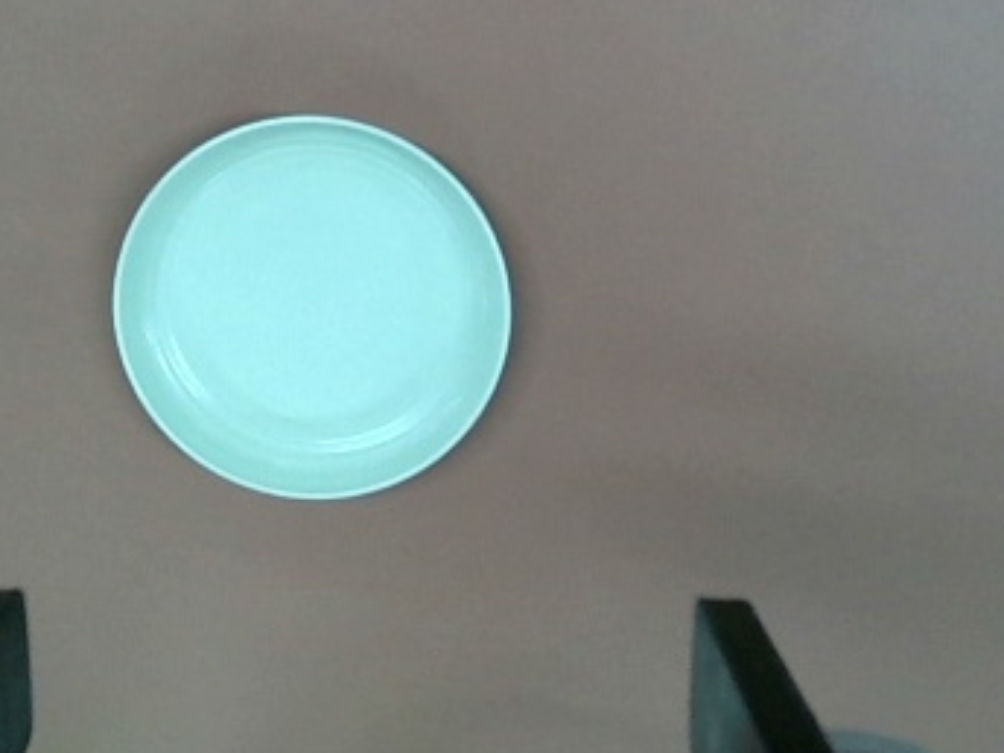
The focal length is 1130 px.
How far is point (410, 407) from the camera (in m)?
0.589
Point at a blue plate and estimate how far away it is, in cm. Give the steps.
Pixel: (310, 281)
Opposite edges: (115, 307), (509, 307)
Apparent size = 509 − 115 = 394 px
True size ≈ 19.9 cm
Distance = focal length × true size ÷ apparent size = 1130 × 19.9 ÷ 394 = 57.1 cm
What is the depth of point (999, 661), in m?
0.623
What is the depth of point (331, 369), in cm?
59.1
